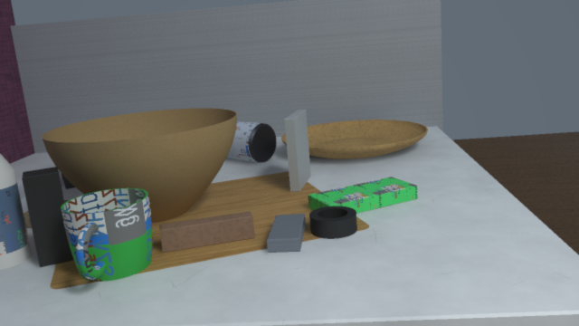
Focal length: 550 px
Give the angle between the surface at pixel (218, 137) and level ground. Approximately 77°.
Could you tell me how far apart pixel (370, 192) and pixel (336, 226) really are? Approximately 4.2 inches.
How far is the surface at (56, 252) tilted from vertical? Approximately 0°.
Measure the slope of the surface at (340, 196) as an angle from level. Approximately 0°.
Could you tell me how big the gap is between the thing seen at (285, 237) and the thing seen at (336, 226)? Approximately 0.3 inches.
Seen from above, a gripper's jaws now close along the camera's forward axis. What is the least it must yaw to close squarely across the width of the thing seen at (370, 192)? Approximately 25°.
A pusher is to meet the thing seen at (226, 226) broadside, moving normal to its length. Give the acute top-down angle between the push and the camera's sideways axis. Approximately 78°.
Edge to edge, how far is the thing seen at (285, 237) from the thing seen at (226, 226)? Approximately 0.8 inches.
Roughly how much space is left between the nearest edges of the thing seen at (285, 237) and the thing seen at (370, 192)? Approximately 1.2 inches.
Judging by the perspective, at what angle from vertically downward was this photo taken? Approximately 77°.
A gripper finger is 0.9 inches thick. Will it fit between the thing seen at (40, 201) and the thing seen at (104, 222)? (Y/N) N.
